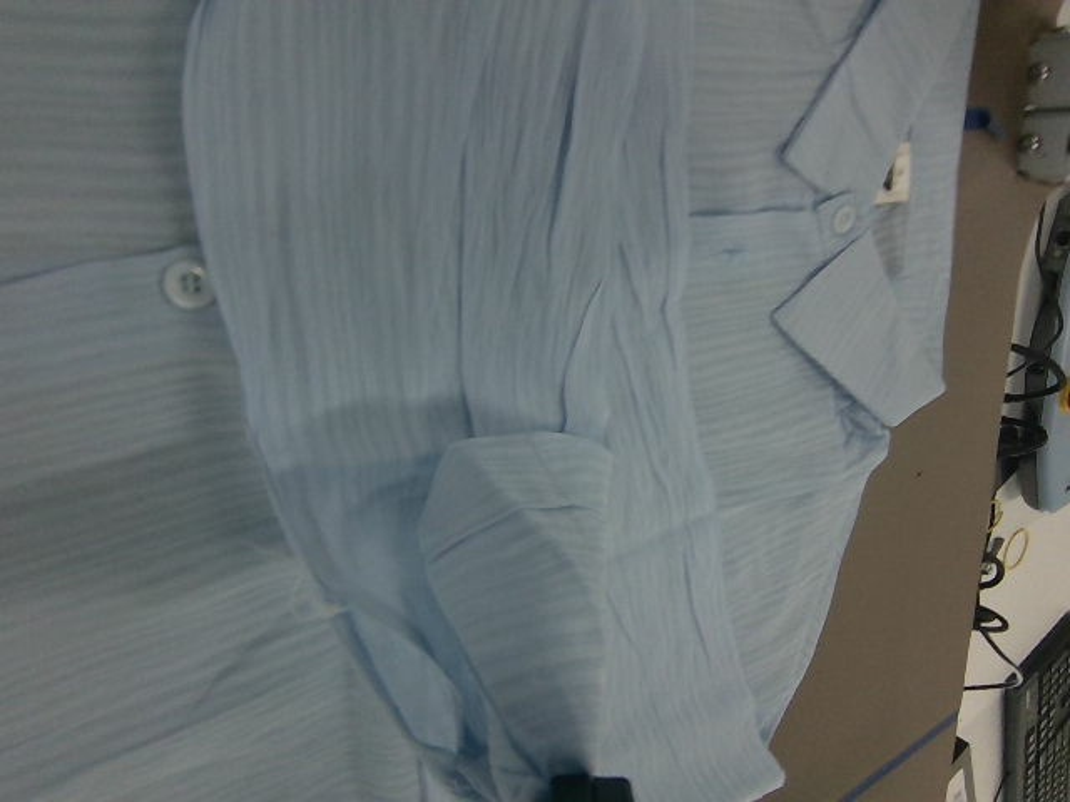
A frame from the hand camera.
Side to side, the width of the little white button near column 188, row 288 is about 1.1 cm.
